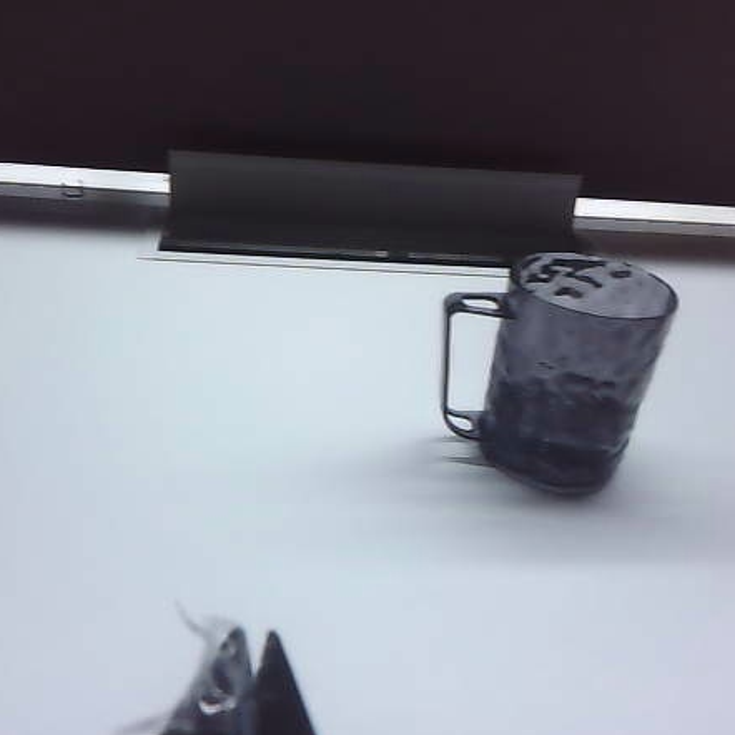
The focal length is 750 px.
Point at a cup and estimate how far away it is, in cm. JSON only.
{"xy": [572, 371], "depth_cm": 34.5}
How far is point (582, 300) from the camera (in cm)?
39.4
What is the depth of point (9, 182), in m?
0.68
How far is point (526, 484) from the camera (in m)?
0.38
